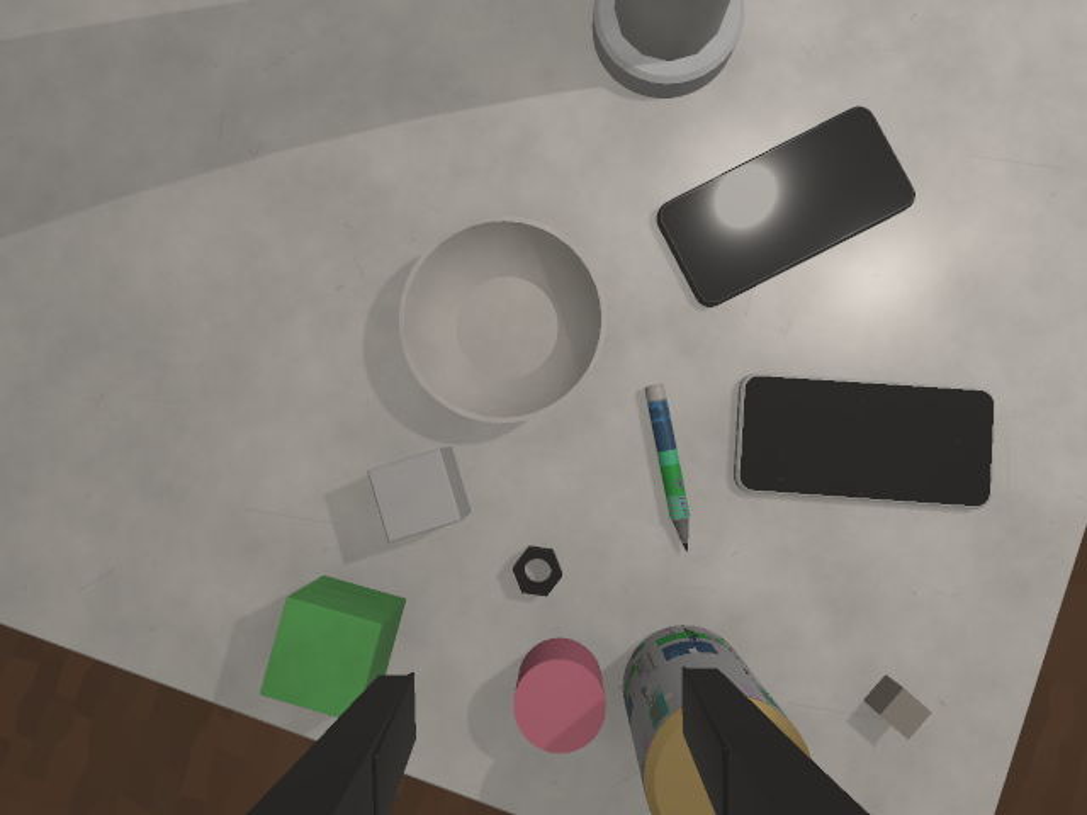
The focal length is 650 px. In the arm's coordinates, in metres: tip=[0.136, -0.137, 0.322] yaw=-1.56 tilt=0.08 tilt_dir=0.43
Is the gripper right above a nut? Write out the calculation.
Nut: pixel (530, 584)
Where the gripper would land: (557, 539)
Gap right in the picture ≈ -0.016 m
Gap up in the picture ≈ -0.024 m
Picture right, in the arm's axes = (cos(yaw), sin(yaw)) = (cos(-1.56), sin(-1.56)) = (0.011, -1.000)
Picture up, in the arm's axes = (-sin(yaw), cos(yaw)) = (1.000, 0.011)
Move = gap right × picture right + gap up × picture up = -0.016 × (0.011, -1.000) + (-0.024) × (1.000, 0.011) = (-0.024, 0.016) m
New position = tip + move = (0.136, -0.137) + (-0.024, 0.016) = (0.112, -0.121) m
Distance to move = √((-0.024)² + 0.016²) = 0.029 m
Lined up (within 0.02 m)? 0.029 ≥ 0.02, so no
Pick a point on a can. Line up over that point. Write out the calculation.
Can: pixel (663, 712)
Where the gripper would land: (557, 539)
Gap right in the picture ≈ 0.047 m
Gap up in the picture ≈ -0.062 m
Picture right, in the arm's axes = (cos(yaw), sin(yaw)) = (cos(-1.56), sin(-1.56)) = (0.011, -1.000)
Picture up, in the arm's axes = (-sin(yaw), cos(yaw)) = (1.000, 0.011)
Move = gap right × picture right + gap up × picture up = 0.047 × (0.011, -1.000) + (-0.062) × (1.000, 0.011) = (-0.061, -0.048) m
New position = tip + move = (0.136, -0.137) + (-0.061, -0.048) = (0.075, -0.185) m
Distance to move = √((-0.061)² + (-0.048)²) = 0.078 m
Lined up before the move (within 0.02 m)? 0.078 ≥ 0.02, so no
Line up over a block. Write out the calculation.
Block: pixel (332, 644)
Where the gripper would land: (557, 539)
Gap right in the picture ≈ -0.119 m
Gap up in the picture ≈ -0.045 m
Picture right, in the arm's axes = (cos(yaw), sin(yaw)) = (cos(-1.56), sin(-1.56)) = (0.011, -1.000)
Picture up, in the arm's axes = (-sin(yaw), cos(yaw)) = (1.000, 0.011)
Move = gap right × picture right + gap up × picture up = -0.119 × (0.011, -1.000) + (-0.045) × (1.000, 0.011) = (-0.046, 0.119) m
New position = tip + move = (0.136, -0.137) + (-0.046, 0.119) = (0.090, -0.018) m
Distance to move = √((-0.046)² + 0.119²) = 0.128 m
Lined up before the move (within 0.02 m)? 0.128 ≥ 0.02, so no
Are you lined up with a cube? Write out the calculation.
Cube: pixel (420, 493)
Where the gripper would land: (557, 539)
Gap right in the picture ≈ -0.075 m
Gap up in the picture ≈ 0.034 m
Picture right, in the arm's axes = (cos(yaw), sin(yaw)) = (cos(-1.56), sin(-1.56)) = (0.011, -1.000)
Picture up, in the arm's axes = (-sin(yaw), cos(yaw)) = (1.000, 0.011)
Move = gap right × picture right + gap up × picture up = -0.075 × (0.011, -1.000) + 0.034 × (1.000, 0.011) = (0.033, 0.075) m
New position = tip + move = (0.136, -0.137) + (0.033, 0.075) = (0.169, -0.062) m
Distance to move = √(0.033² + 0.075²) = 0.082 m
Lined up (within 0.02 m)? 0.082 ≥ 0.02, so no
